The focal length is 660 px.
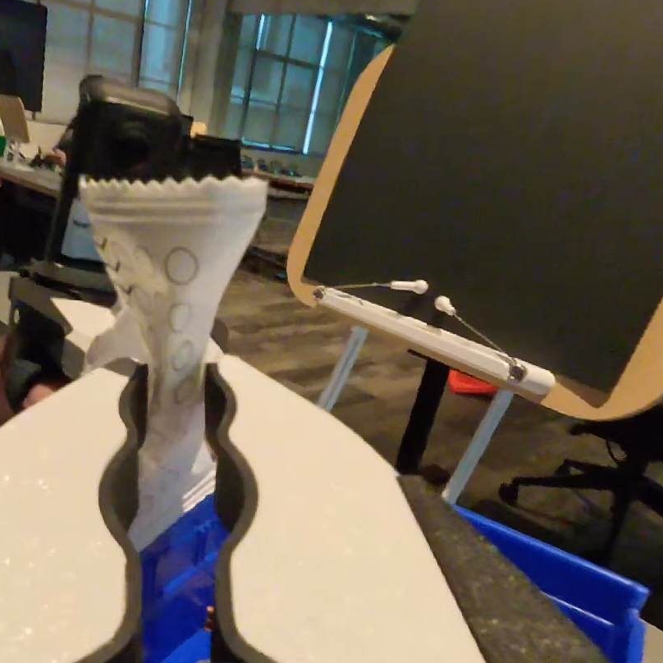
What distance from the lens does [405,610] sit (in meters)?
0.076

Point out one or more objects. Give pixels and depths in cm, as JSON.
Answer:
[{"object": "bag", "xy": [175, 299], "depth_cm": 11.1}]

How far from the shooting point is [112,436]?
0.313 ft

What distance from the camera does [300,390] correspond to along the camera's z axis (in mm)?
3131

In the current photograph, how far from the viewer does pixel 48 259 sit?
30.4 cm

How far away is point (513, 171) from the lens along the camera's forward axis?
0.536 m

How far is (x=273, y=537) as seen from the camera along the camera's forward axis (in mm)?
82

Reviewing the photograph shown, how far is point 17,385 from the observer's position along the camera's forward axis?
22.9 cm

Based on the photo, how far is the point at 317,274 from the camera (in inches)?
24.71

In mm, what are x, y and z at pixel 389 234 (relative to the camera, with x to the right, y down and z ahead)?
(39, -76, 586)

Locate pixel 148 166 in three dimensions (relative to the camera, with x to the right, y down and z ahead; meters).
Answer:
(-0.083, -0.072, 0.291)
